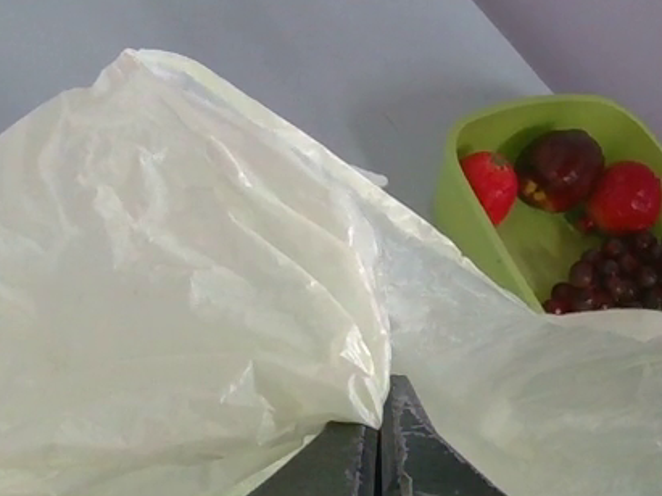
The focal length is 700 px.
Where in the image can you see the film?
[153,285]

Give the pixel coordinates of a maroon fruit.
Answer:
(559, 163)

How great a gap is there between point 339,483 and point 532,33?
889 millimetres

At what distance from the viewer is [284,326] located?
0.135m

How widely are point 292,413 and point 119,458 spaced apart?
3.9 cm

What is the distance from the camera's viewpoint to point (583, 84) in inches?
33.47

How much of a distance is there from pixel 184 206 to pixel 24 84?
1.486ft

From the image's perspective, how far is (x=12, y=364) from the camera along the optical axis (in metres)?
0.157

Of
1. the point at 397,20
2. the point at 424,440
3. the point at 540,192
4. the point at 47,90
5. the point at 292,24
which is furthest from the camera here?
the point at 397,20

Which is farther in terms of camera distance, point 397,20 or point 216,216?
point 397,20

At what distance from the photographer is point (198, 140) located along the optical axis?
15.8cm

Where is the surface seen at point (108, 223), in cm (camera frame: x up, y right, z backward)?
(0.5, -4.8, -15.6)

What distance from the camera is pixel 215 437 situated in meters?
0.132

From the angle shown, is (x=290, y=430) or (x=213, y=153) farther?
(x=213, y=153)

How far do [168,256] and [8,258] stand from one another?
0.134 ft

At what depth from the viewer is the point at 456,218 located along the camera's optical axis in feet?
1.875

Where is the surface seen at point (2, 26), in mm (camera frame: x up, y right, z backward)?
(169, -250, -568)

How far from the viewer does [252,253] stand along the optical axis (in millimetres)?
144

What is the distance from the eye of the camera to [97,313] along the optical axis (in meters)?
0.152
